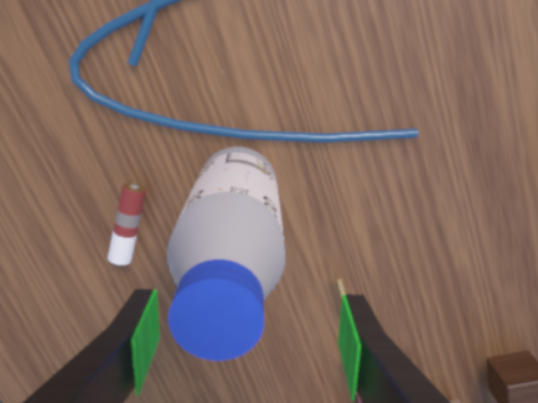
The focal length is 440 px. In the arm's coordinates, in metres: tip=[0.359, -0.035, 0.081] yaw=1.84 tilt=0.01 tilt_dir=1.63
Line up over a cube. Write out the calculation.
Cube: at (520, 385)
Going straight down, the gripper lands at: (249, 312)
Offset right in the image: about 0.175 m
Offset up in the image: about -0.117 m
Image right, in the arm's axes = (cos(yaw), sin(yaw)) = (cos(1.84), sin(1.84)) = (-0.266, 0.964)
Image up, in the arm's axes = (-sin(yaw), cos(yaw)) = (-0.964, -0.266)
Move = offset right * image right + offset up * image up = 0.175 * (-0.266, 0.964) + (-0.117) * (-0.964, -0.266) = (0.066, 0.200) m
Target = tip + move = (0.359, -0.035) + (0.066, 0.200) = (0.425, 0.165) m
Distance to move = sqrt(0.066^2 + 0.200^2) = 0.211 m
Lined up already (within 0.02 m)? 0.211 >= 0.02, so no
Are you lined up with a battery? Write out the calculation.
Battery: at (127, 223)
Going straight down, the gripper lands at: (249, 312)
Offset right in the image: about -0.075 m
Offset up in the image: about -0.017 m, after correcting for the viewing angle (in raw pixels, the point is above the landing spot)
Image right, in the arm's axes = (cos(yaw), sin(yaw)) = (cos(1.84), sin(1.84)) = (-0.266, 0.964)
Image up, in the arm's axes = (-sin(yaw), cos(yaw)) = (-0.964, -0.266)
Move = offset right * image right + offset up * image up = -0.075 * (-0.266, 0.964) + (-0.017) * (-0.964, -0.266) = (0.036, -0.068) m
Target = tip + move = (0.359, -0.035) + (0.036, -0.068) = (0.395, -0.103) m
Distance to move = sqrt(0.036^2 + (-0.068)^2) = 0.077 m
Lined up (within 0.02 m)? 0.077 >= 0.02, so no
